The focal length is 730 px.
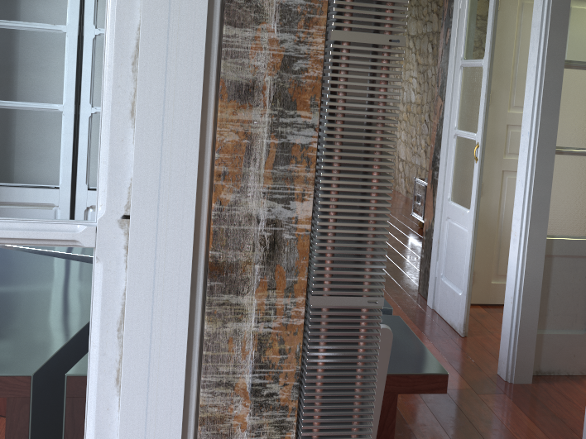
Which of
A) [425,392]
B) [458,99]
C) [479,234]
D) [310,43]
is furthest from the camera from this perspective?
[479,234]

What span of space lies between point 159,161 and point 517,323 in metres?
2.93

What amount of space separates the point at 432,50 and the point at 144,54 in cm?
806

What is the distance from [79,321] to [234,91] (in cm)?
42

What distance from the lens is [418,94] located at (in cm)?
919

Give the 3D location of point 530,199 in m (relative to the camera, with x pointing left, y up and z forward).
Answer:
(-1.15, 0.10, 3.52)

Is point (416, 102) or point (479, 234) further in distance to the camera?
point (416, 102)

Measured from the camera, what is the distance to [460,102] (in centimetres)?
445

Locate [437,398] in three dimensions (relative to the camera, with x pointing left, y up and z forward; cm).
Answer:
(-67, -83, 346)

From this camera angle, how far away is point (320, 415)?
1.16 meters

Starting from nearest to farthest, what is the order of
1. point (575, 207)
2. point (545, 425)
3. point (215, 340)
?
point (215, 340) < point (545, 425) < point (575, 207)

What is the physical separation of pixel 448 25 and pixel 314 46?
3.90m

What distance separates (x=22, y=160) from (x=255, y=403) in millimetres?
505

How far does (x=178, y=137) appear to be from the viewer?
1081mm

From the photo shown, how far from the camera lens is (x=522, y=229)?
140 inches

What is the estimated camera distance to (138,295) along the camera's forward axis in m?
1.12

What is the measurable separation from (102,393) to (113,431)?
6 cm

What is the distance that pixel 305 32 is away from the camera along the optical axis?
41.9 inches

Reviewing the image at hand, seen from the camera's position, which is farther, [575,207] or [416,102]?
[416,102]

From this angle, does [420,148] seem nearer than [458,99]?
No

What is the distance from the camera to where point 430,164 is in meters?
4.98

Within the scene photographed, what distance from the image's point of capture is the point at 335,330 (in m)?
1.14

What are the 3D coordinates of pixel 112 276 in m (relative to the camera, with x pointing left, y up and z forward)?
(0.27, -0.08, 1.12)
